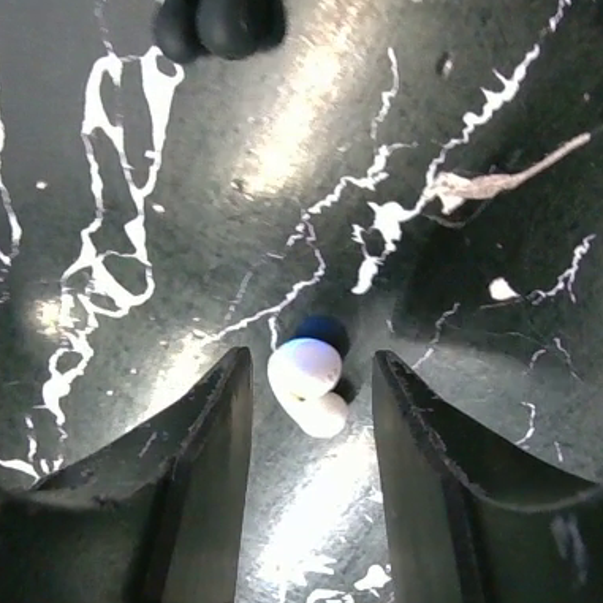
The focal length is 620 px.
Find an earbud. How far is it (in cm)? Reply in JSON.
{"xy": [219, 10], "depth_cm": 12.7}
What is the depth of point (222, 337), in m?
0.180
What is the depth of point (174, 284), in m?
0.178
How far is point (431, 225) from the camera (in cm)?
14.5
